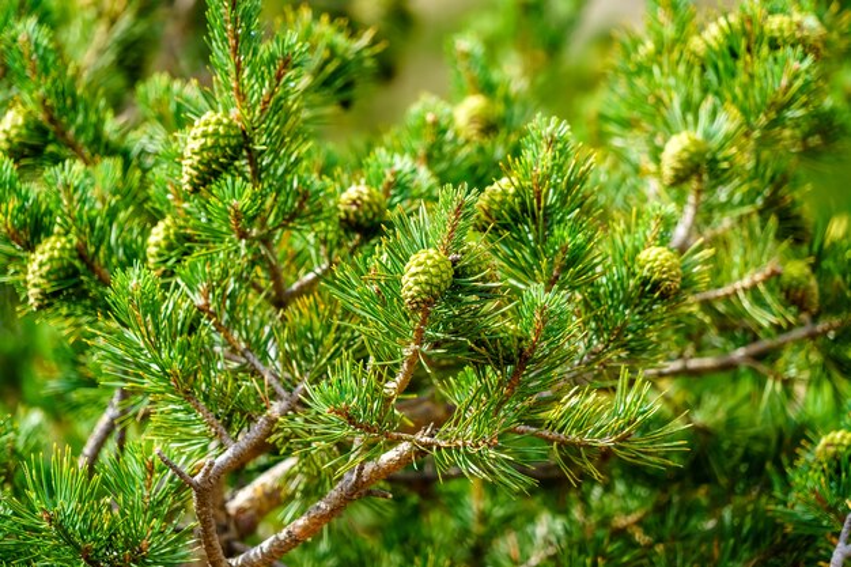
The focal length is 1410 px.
Quick check: width of the green pine cone seen at (210, 150)? (in centimeters)
2.9 centimetres.
wondering how long the green pine cone seen at (210, 150) is
(in centimeters)
4.8 centimetres.
open gripper how much for the brown branch seen at (742, 352)? (in centimeters)
1.2 centimetres.
Quick one: depth of the brown branch seen at (742, 352)? (in centimeters)
98.5 centimetres.
Camera-to-green pine cone seen at (210, 150) range? (in centimeters)
77.7 centimetres.
